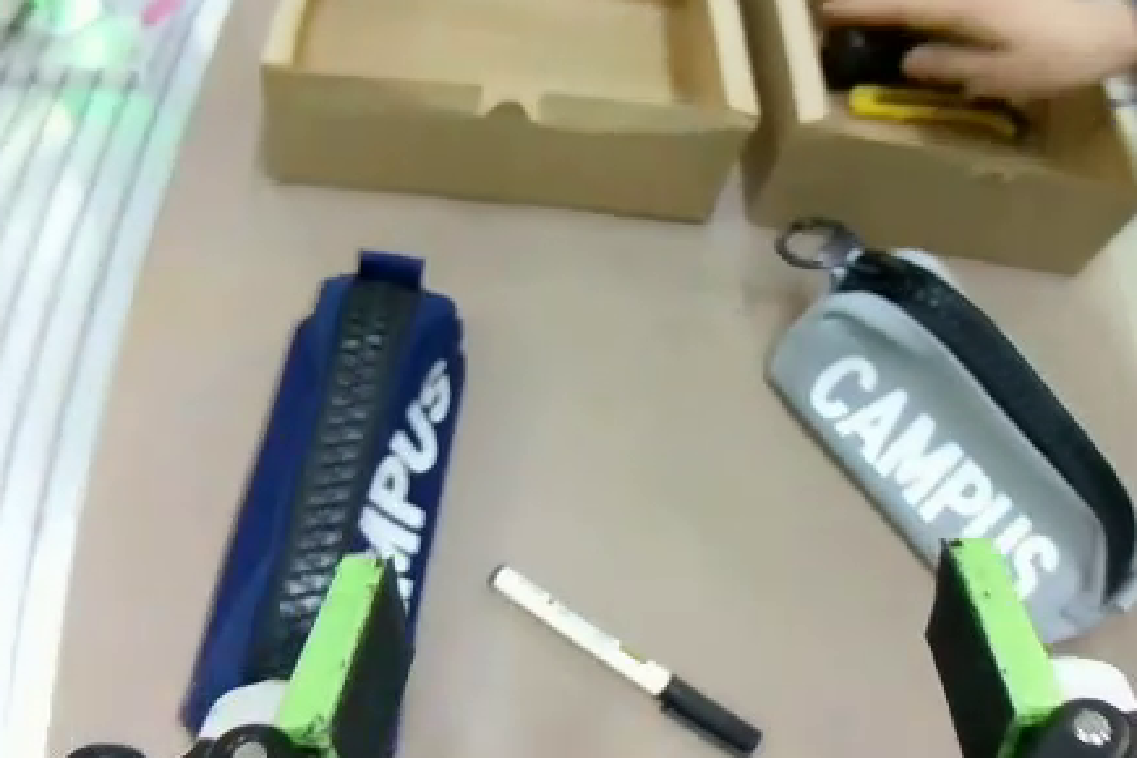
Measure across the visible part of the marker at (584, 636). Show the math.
Actual size ≈ 13.7 cm
Edge pixels: (491, 574), (755, 750)
Apparent size = √((755 − 491)² + (750 − 574)²) = 317 px
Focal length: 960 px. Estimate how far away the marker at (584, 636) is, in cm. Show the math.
Distance from the camera = focal length × actual size ÷ apparent size = 960 × 13.7 ÷ 317 = 41.5 cm
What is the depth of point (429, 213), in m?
0.494
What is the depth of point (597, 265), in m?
0.500
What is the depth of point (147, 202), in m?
0.613
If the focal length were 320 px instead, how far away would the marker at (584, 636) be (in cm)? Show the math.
Distance from the camera = focal length × actual size ÷ apparent size = 320 × 13.7 ÷ 317 = 13.8 cm
